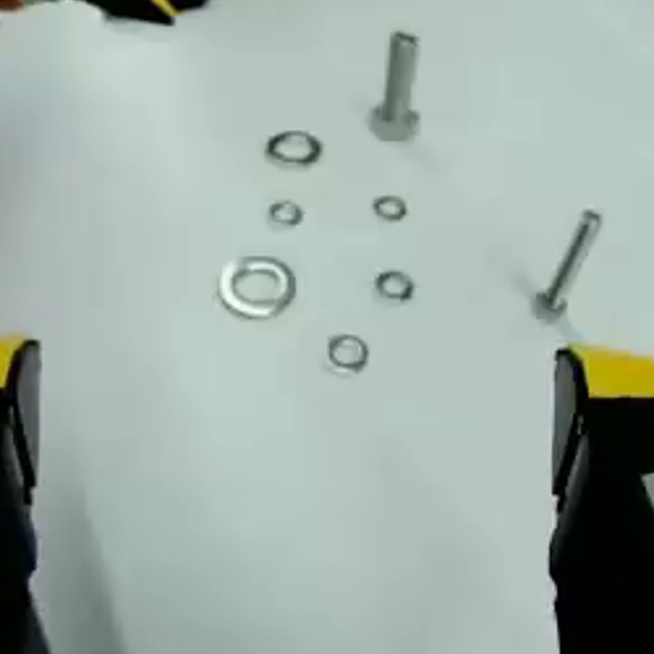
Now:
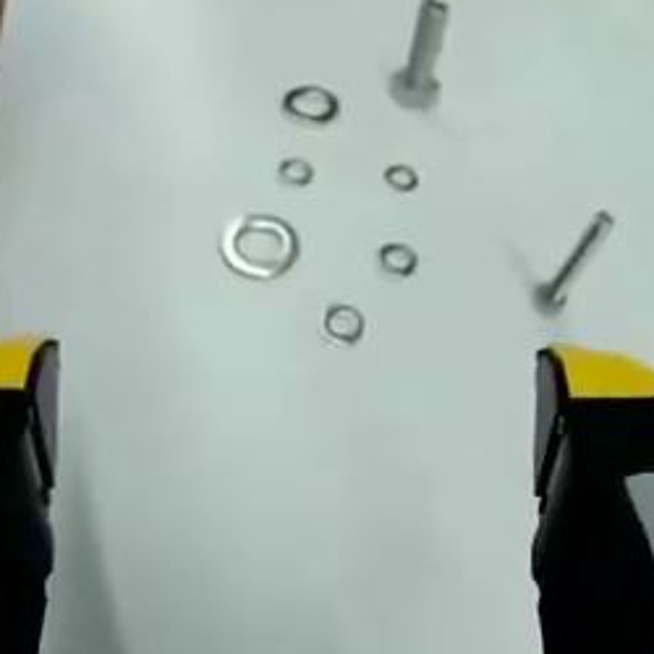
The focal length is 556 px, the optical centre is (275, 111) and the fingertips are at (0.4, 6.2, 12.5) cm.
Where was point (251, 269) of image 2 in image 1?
[250, 309]
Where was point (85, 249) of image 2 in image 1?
[83, 300]
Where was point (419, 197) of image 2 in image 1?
[409, 224]
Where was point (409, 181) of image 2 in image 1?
[397, 211]
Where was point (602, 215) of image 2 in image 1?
[589, 214]
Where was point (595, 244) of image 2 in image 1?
[586, 244]
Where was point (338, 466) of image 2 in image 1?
[349, 489]
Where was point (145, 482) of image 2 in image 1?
[153, 516]
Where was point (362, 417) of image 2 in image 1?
[369, 440]
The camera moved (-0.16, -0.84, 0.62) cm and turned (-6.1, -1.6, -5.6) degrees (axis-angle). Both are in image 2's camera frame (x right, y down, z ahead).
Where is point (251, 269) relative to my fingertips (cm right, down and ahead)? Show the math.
Same point in image 1: (250, 309)
Lens distortion: too large to triangulate
Depth ≈ 24.1 cm
Right of the camera ≈ -1.0 cm
Down from the camera ≈ 7.0 cm
From the fingertips = (right, down, depth) − fingertips = (-1.0, 7.0, 24.1) − (0.4, 6.2, 12.5) = (-1.4, 0.8, 11.6) cm
Between the fingers? no
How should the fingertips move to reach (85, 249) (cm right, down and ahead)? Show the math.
Same point in image 1: (83, 300)
Lens distortion: too large to triangulate
Depth ≈ 24.1 cm
Right of the camera ≈ -8.8 cm
Down from the camera ≈ 6.4 cm
From the fingertips = (right, down, depth) − fingertips = (-8.8, 6.4, 24.1) − (0.4, 6.2, 12.5) = (-9.2, 0.2, 11.6) cm
Between the fingers? no
